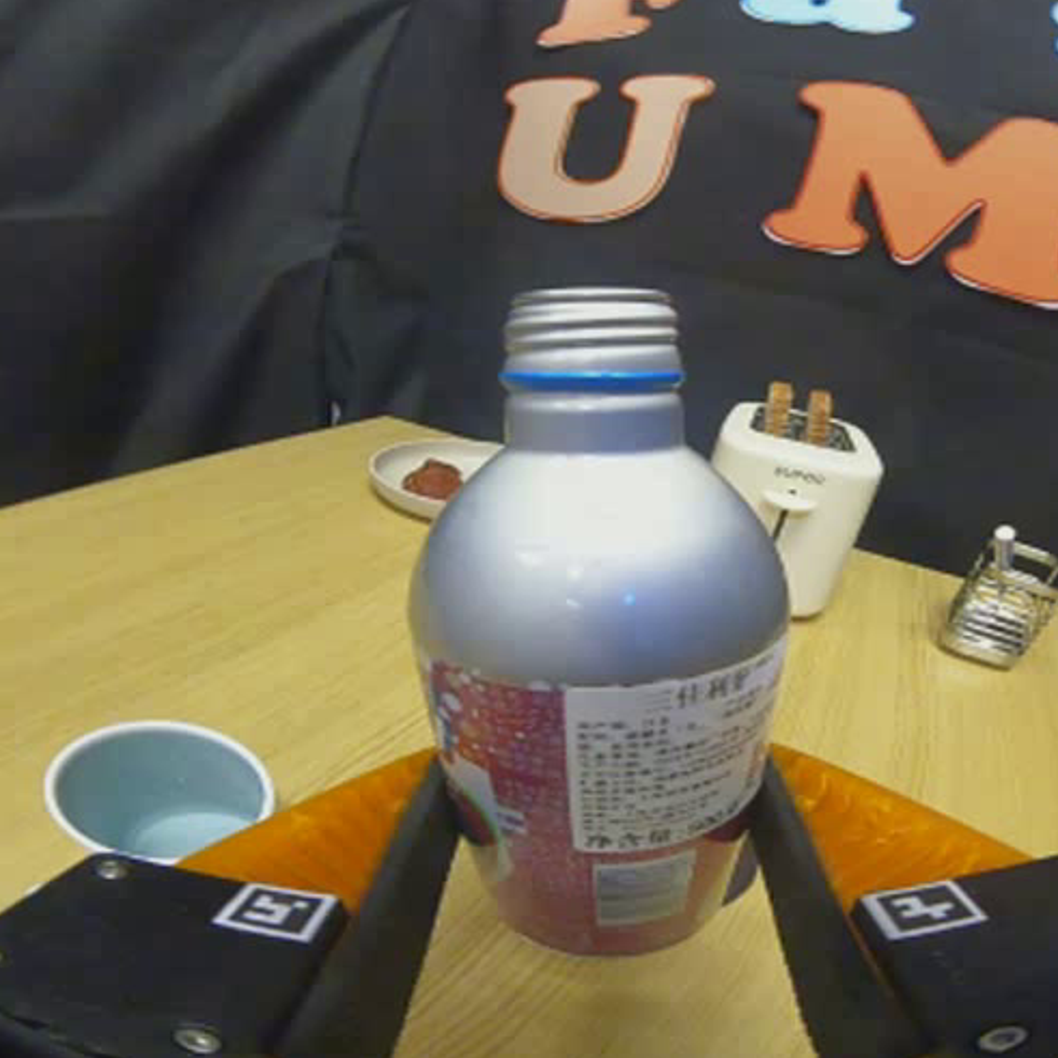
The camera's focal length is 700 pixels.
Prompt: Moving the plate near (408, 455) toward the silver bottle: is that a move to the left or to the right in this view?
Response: right

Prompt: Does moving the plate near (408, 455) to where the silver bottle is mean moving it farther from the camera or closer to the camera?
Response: closer

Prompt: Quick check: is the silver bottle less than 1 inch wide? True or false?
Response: False

